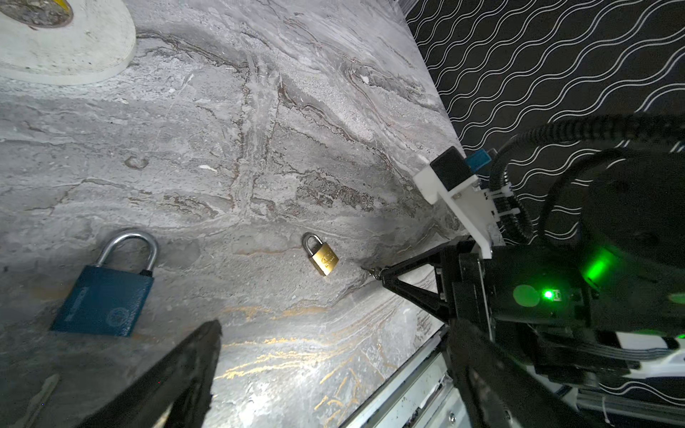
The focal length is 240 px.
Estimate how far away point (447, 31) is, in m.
0.647
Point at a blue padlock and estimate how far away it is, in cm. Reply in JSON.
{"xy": [105, 300], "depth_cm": 14.7}
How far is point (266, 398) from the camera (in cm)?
18.9
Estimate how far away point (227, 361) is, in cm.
18.2
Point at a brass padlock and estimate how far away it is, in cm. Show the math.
Position in the image: (324, 259)
Edges: (305, 234), (332, 269)
Span in the image = sqrt((332 - 305)^2 + (269 - 234)^2) = 44 px
Actual span ≈ 4.5 cm
Distance from the camera = focal length * actual span / span in the image = 240 * 4.5 / 44 = 24.5 cm
